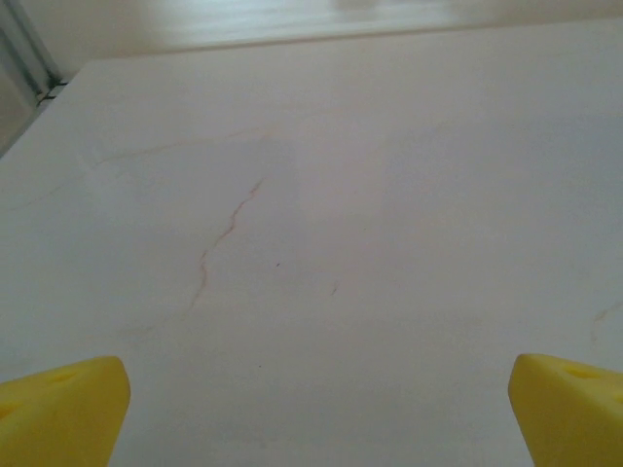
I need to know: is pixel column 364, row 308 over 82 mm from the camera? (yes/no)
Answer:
Yes.
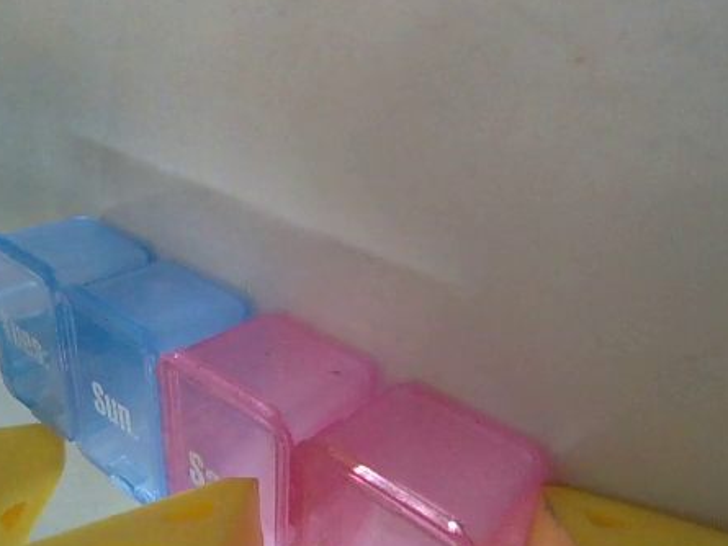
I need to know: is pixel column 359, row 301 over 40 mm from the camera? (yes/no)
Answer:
Yes.
